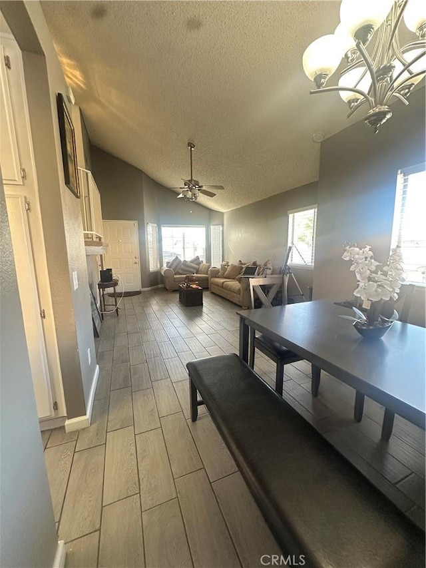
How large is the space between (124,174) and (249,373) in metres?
6.71

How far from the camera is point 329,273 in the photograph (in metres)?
3.54

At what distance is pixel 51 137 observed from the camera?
4.66ft

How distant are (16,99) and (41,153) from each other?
285 millimetres

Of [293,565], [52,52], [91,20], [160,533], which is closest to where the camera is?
[293,565]

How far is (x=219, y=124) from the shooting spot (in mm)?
3482

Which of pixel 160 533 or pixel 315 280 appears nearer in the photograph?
pixel 160 533

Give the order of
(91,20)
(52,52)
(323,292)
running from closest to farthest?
(52,52)
(91,20)
(323,292)

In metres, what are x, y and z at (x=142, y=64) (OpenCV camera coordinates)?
(-0.79, -2.47, 2.58)

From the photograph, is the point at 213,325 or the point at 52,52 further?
the point at 213,325

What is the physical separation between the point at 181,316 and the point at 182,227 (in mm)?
4547

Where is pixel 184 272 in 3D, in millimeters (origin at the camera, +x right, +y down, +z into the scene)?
(-911, -364, 7395)

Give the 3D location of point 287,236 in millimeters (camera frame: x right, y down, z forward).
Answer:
(1725, -1114, 5336)

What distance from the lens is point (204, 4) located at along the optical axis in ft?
6.18

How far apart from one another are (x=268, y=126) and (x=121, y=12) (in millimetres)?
2083

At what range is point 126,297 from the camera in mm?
6031

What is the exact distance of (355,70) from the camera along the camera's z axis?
1.63 m

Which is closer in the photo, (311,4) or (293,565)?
(293,565)

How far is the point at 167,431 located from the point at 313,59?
262cm

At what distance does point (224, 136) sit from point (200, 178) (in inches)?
80.7

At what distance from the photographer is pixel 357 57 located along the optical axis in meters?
1.66

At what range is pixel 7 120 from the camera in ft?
4.21

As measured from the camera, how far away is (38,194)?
143 centimetres
